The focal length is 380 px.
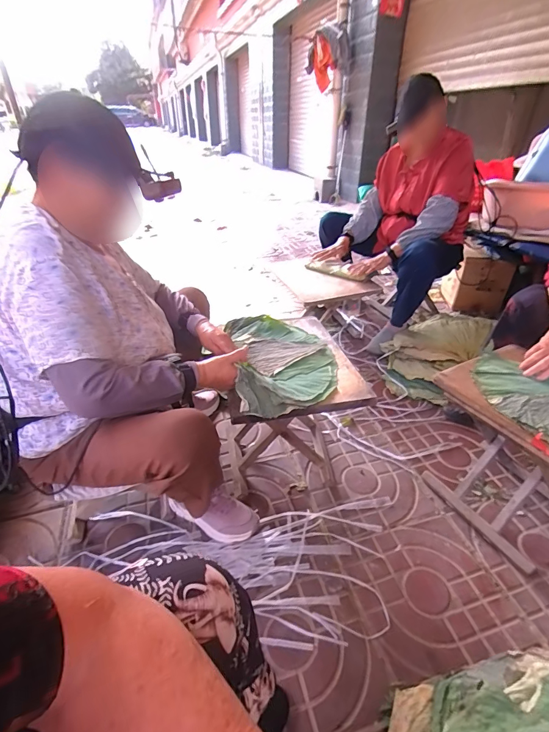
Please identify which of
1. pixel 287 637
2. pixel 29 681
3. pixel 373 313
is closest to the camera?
pixel 29 681

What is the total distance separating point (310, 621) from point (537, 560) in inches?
21.69

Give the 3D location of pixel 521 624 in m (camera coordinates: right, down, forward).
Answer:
(0.503, 0.525, 0.763)

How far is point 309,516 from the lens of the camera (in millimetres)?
953

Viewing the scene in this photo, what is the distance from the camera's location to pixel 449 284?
2.049 meters

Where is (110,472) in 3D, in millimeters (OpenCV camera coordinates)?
(-300, 194, 685)

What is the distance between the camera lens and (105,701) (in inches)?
9.36

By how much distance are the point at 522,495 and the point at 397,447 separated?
351mm

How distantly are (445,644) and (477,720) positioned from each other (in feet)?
1.201

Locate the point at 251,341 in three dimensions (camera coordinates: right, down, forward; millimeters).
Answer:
(-65, -69, 1043)

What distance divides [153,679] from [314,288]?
5.100ft

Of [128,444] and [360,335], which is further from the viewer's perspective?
[360,335]

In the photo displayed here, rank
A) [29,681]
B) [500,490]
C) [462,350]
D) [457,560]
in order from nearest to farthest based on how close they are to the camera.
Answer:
[29,681] → [457,560] → [500,490] → [462,350]

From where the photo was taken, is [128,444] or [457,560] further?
[457,560]

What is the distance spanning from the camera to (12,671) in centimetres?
20.6

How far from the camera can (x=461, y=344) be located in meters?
1.475

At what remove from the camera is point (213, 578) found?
0.342 metres

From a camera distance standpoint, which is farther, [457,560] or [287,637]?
[457,560]

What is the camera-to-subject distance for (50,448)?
728mm

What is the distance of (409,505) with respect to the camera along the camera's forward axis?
39.03 inches

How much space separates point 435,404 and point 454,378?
0.450m

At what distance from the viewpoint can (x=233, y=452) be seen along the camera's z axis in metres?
1.141

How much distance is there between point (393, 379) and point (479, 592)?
2.538 ft
